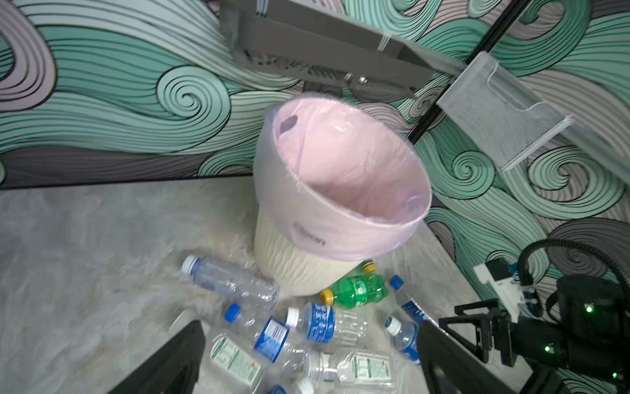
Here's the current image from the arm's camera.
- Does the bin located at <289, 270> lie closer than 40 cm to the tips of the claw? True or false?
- true
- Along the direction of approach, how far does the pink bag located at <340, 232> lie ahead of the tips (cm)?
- 16.8 cm
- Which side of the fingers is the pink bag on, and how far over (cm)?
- 4.0 cm to the right
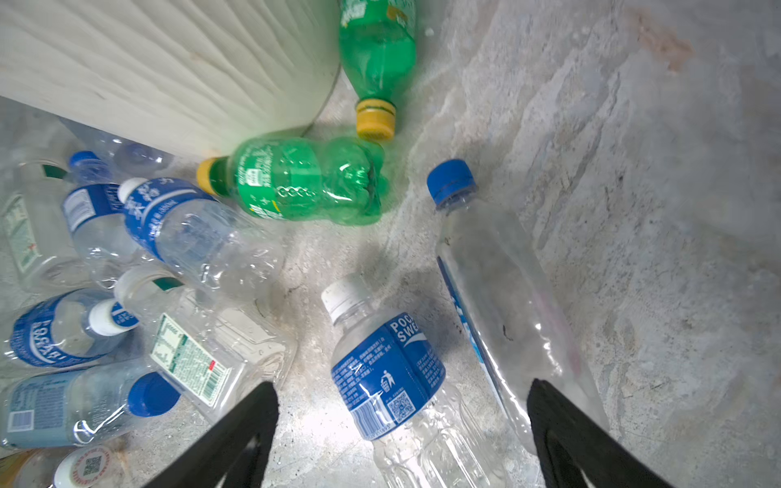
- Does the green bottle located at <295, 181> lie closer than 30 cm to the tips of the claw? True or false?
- true
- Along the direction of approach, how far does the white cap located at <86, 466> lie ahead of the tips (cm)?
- 7.2 cm
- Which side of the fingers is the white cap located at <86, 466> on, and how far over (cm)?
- 27.2 cm to the left
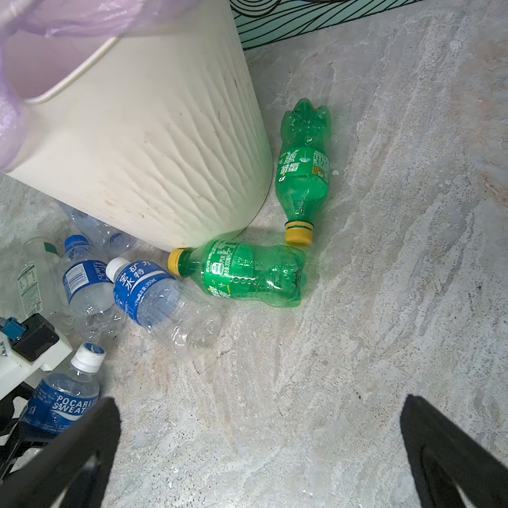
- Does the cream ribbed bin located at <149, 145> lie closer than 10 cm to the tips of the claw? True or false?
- false
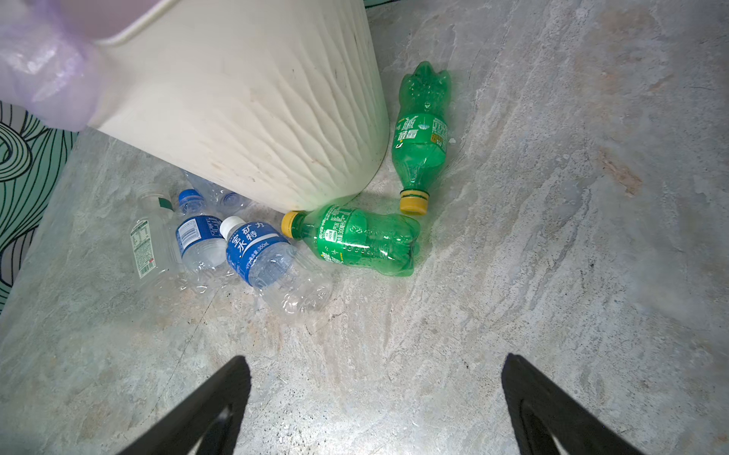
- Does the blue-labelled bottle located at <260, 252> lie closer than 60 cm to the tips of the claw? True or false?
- true
